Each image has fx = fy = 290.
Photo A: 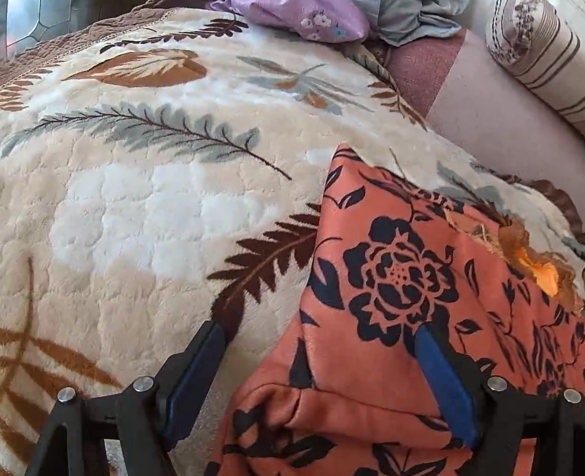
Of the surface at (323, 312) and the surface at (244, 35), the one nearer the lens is the surface at (323, 312).
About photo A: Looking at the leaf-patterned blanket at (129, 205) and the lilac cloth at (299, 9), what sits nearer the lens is the leaf-patterned blanket.
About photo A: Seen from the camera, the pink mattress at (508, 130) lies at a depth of 14.1 in.
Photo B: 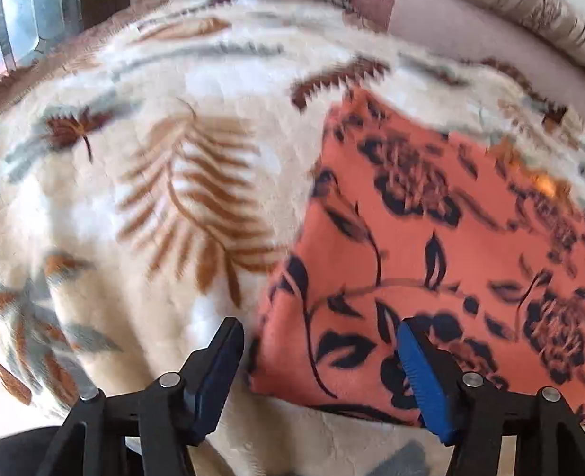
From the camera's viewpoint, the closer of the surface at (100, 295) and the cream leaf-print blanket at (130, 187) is the surface at (100, 295).
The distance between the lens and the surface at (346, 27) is 17.1 in.
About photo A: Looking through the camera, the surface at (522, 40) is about 9.6 in away.
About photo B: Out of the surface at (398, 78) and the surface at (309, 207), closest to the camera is the surface at (309, 207).
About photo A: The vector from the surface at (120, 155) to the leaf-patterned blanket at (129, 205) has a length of 1.9 in.
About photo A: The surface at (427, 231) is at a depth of 6.7 in.
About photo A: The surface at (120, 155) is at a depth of 6.5 in.
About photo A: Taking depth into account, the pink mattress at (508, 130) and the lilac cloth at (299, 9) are 14.9 in apart.
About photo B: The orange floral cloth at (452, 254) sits 5.8 in from the camera.
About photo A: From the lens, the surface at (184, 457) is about 3.2 in away.
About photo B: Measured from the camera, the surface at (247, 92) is 10.0 in away.
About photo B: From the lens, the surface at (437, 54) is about 18.2 in away.
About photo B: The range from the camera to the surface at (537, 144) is 12.8 in.
